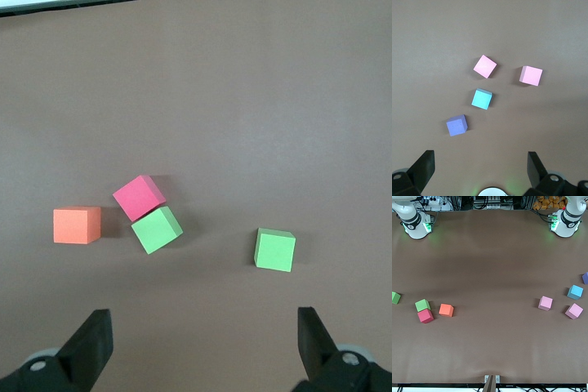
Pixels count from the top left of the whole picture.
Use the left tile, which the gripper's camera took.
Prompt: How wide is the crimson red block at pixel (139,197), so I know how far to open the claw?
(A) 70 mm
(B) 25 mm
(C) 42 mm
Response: (A)

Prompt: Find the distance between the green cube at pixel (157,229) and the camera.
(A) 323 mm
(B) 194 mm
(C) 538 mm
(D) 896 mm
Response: (C)

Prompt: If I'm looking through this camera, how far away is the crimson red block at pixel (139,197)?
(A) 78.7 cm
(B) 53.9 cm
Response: (B)

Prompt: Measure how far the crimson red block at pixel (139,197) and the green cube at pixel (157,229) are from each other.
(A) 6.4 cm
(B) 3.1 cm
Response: (A)

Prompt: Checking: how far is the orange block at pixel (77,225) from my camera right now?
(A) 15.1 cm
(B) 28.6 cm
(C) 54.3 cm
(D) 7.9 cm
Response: (C)

